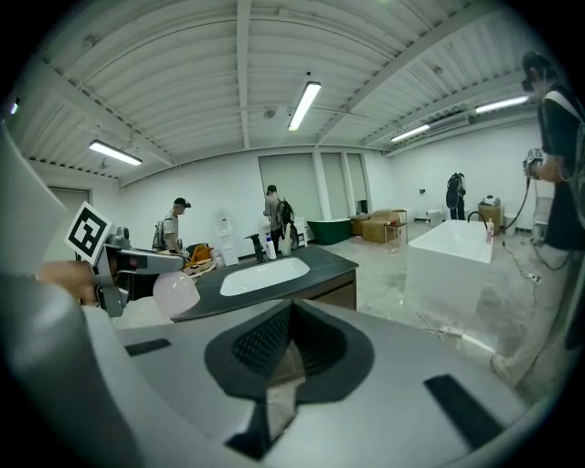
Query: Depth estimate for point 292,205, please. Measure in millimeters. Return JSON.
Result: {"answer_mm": 3552}
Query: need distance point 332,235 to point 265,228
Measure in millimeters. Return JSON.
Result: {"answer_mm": 1593}
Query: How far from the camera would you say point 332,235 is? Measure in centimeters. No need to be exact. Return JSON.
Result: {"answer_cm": 317}
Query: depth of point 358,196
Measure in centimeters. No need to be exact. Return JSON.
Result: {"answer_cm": 399}
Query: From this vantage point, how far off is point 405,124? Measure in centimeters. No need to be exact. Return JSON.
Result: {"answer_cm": 210}
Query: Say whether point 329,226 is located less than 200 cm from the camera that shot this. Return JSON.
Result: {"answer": false}
